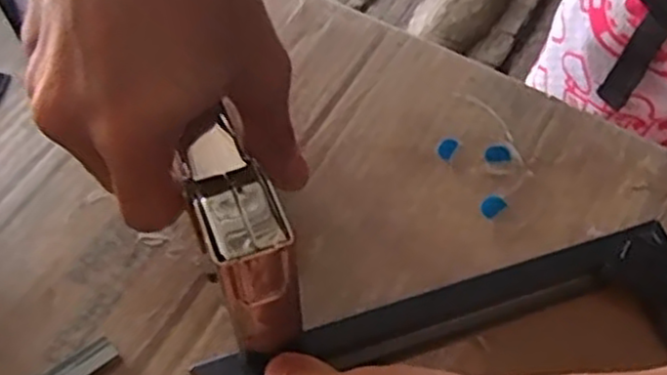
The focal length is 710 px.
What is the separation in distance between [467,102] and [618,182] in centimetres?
8.2

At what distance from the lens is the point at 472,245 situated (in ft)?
1.014

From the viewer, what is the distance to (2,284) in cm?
29.7

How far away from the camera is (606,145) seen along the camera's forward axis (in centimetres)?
33.4

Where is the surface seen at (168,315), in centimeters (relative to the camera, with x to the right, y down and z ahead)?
(-6.7, 5.3, 29.4)

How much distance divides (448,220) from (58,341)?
16.9cm

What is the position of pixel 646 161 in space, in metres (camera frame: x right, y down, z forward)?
(0.149, -0.012, 0.329)

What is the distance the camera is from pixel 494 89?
355 millimetres

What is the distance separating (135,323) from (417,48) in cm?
19.2

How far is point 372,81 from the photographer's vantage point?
356 mm

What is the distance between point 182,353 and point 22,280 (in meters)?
0.071

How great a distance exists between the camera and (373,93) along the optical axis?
13.88 inches

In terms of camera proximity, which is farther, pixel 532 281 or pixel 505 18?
pixel 505 18

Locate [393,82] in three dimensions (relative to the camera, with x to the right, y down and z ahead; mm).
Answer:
(30, -51, 356)

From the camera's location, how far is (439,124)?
0.342 meters

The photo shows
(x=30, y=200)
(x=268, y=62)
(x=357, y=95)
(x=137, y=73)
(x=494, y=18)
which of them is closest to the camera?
(x=137, y=73)

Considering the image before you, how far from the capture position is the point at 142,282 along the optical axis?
301 mm

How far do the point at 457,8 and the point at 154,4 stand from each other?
131.1 centimetres

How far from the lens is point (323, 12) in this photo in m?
0.381

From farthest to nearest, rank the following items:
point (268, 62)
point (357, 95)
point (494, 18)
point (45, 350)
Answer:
point (494, 18)
point (357, 95)
point (45, 350)
point (268, 62)

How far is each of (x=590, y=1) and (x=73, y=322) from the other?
0.430 metres

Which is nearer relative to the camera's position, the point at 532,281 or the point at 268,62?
the point at 268,62

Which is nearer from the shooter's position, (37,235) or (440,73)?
(37,235)
